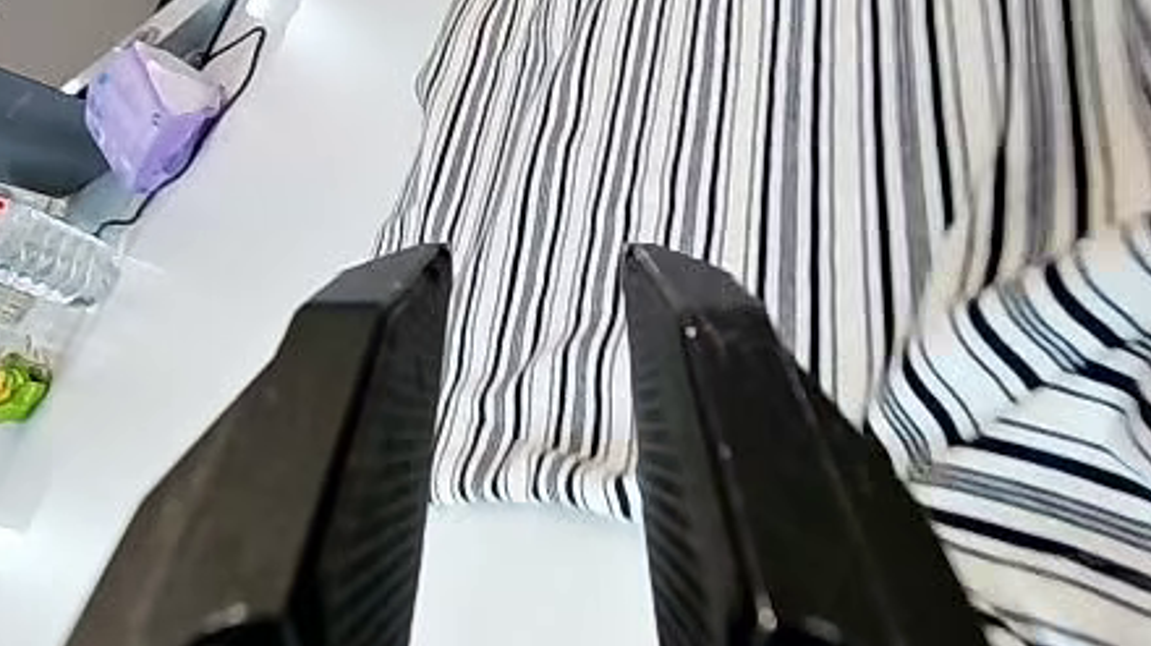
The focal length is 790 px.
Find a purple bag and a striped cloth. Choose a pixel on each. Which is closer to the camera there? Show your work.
Purple bag: pixel (150, 108), depth ≈ 71.7 cm
Striped cloth: pixel (953, 58), depth ≈ 23.3 cm
Depths: 23.3 < 71.7
Closer to the camera: striped cloth
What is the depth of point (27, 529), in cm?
55.7
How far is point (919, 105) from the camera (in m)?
0.232
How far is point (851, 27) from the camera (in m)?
0.265
